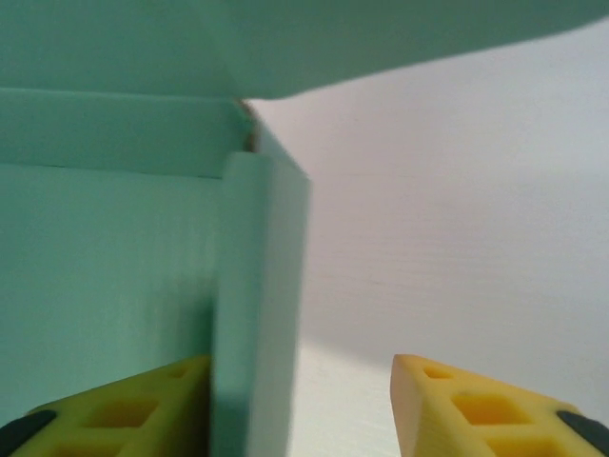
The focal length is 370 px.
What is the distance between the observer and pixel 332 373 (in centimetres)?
18.1

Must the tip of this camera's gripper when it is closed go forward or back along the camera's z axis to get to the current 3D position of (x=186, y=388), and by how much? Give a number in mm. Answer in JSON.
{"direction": "back", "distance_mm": 22}

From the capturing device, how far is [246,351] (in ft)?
0.207

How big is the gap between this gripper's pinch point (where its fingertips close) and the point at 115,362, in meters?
0.072

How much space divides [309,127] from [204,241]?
6.11 inches

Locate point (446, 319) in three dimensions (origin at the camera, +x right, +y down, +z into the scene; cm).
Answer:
(6.4, 4.2, 16.9)

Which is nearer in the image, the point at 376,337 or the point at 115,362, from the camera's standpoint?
the point at 115,362

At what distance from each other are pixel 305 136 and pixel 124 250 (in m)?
0.157

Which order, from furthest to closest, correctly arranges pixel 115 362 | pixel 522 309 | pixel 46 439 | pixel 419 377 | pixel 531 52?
pixel 531 52
pixel 522 309
pixel 115 362
pixel 419 377
pixel 46 439

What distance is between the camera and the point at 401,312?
0.179 meters

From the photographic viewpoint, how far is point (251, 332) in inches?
2.45

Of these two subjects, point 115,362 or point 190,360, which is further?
point 115,362

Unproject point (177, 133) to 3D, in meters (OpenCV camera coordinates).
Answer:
(-0.044, -0.032, 0.127)

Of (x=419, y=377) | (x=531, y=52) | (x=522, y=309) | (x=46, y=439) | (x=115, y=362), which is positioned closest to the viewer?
(x=46, y=439)

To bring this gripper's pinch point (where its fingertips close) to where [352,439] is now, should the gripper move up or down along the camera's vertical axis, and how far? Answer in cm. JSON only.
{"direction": "down", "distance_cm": 5.9}

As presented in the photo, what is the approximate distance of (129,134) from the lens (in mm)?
130

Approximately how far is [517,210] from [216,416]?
0.164 m

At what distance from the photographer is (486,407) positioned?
0.235 feet

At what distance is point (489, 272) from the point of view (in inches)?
6.64

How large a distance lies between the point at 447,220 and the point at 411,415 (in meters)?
0.125

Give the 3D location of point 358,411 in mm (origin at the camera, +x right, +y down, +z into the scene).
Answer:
(24, 84, 169)

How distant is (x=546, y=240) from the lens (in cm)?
16.4

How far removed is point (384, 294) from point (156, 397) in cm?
13.5

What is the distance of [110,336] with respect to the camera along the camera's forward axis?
12.4 centimetres

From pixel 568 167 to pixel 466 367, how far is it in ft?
0.342

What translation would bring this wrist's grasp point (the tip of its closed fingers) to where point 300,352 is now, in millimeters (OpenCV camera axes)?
(-4, 29, 100)

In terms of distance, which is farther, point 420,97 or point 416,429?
point 420,97
